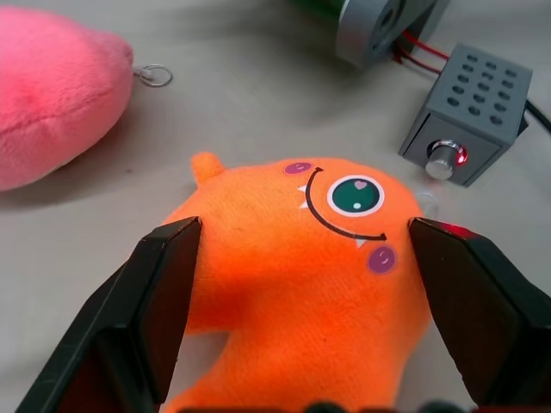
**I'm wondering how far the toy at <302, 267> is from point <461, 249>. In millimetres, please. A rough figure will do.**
40

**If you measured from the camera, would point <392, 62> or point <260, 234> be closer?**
point <260, 234>

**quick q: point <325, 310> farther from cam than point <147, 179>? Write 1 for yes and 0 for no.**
0

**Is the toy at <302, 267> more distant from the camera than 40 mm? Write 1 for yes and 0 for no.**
1

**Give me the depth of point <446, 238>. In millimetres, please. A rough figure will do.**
85

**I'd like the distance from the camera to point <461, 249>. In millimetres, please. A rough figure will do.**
77

